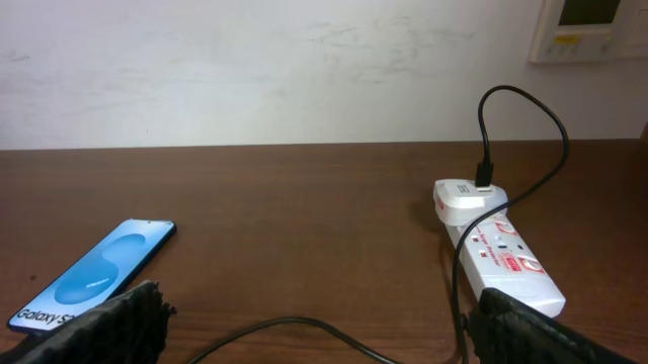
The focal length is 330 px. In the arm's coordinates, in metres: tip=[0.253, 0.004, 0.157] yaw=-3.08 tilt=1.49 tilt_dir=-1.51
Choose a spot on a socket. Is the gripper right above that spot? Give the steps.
Socket: at (498, 252)
Going straight down, the gripper lands: below the image
Offset right in the image ≈ 0.164 m
Offset up in the image ≈ 0.175 m
Image right, in the arm's axes = (cos(yaw), sin(yaw)) = (cos(-3.08), sin(-3.08)) = (-0.998, -0.062)
Image up, in the arm's axes = (-sin(yaw), cos(yaw)) = (0.062, -0.998)
Move = offset right · image right + offset up · image up = 0.164 · (-0.998, -0.062) + 0.175 · (0.062, -0.998) = (-0.153, -0.185) m
Goal = tip + move = (0.253, 0.004) + (-0.153, -0.185) = (0.100, -0.181) m
Distance to move = √((-0.153)² + (-0.185)²) = 0.240 m
Lined up (within 0.02 m)? 0.240 ≥ 0.02, so no
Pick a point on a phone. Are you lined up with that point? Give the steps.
Phone: at (96, 275)
Going straight down, the gripper lands: below the image
Offset right in the image ≈ -0.236 m
Offset up in the image ≈ 0.175 m
Image right, in the arm's axes = (cos(yaw), sin(yaw)) = (cos(-3.08), sin(-3.08)) = (-0.998, -0.062)
Image up, in the arm's axes = (-sin(yaw), cos(yaw)) = (0.062, -0.998)
Move = offset right · image right + offset up · image up = -0.236 · (-0.998, -0.062) + 0.175 · (0.062, -0.998) = (0.246, -0.160) m
Goal = tip + move = (0.253, 0.004) + (0.246, -0.160) = (0.499, -0.156) m
Distance to move = √(0.246² + (-0.160)²) = 0.293 m
Lined up (within 0.02 m)? 0.293 ≥ 0.02, so no
